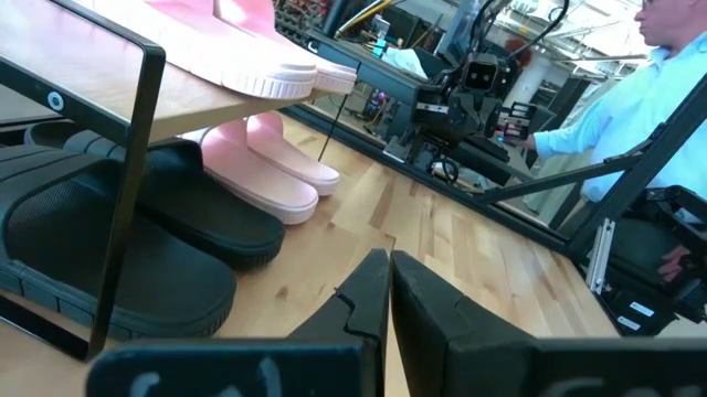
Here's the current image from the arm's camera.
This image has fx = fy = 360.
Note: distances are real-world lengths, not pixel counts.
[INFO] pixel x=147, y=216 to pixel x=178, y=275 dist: 8.0 centimeters.
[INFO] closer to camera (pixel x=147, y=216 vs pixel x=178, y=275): Pixel x=178, y=275.
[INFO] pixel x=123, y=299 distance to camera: 22.1 centimeters.
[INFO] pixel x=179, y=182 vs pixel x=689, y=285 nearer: Pixel x=179, y=182.
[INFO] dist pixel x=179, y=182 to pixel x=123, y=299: 14.5 centimeters.
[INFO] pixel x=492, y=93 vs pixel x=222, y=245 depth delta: 23.1 centimeters.
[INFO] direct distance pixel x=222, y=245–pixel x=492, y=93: 43.8 centimeters.
